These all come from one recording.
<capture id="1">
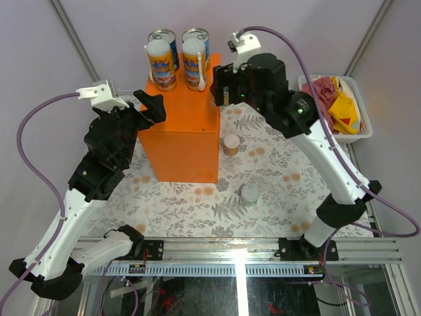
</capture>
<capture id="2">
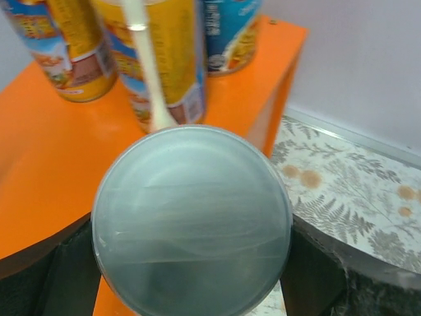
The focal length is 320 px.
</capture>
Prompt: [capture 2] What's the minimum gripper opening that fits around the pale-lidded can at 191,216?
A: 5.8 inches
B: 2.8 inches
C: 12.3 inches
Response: B

